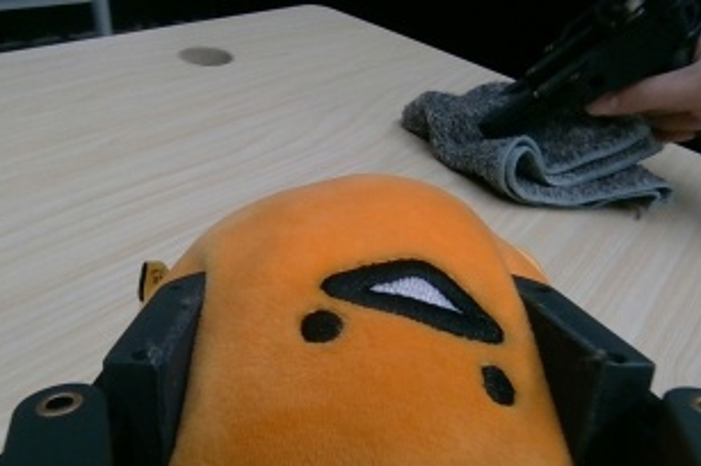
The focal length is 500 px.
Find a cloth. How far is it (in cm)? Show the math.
Pixel: (569, 165)
Opposite edges: (402, 114), (665, 182)
Apparent size = √((665 - 402)² + (182 - 114)²) = 272 px
Physical size ≈ 19.0 cm
Depth = focal length · physical size / apparent size = 500 · 19.0 / 272 = 34.9 cm
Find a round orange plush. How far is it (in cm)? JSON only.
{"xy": [371, 437], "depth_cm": 6.7}
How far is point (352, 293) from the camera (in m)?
0.08
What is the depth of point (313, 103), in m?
0.41
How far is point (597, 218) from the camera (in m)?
0.34
